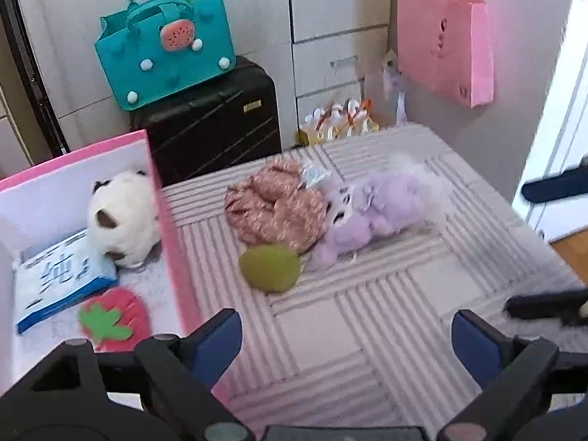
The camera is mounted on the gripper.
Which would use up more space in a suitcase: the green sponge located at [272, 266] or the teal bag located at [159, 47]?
the teal bag

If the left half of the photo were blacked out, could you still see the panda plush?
no

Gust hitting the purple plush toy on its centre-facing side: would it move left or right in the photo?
right

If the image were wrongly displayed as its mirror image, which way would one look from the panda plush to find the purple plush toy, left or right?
left

